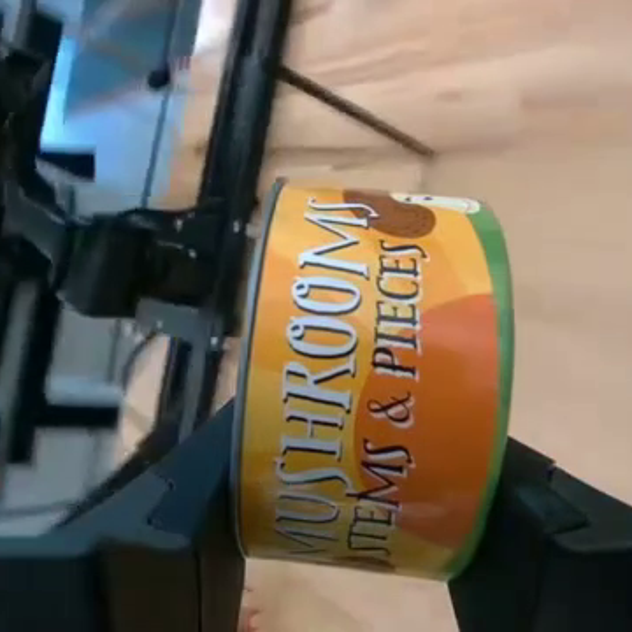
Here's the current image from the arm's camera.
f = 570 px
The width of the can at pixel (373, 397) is 3.4 centimetres.
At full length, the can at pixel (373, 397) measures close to 5.3 centimetres.
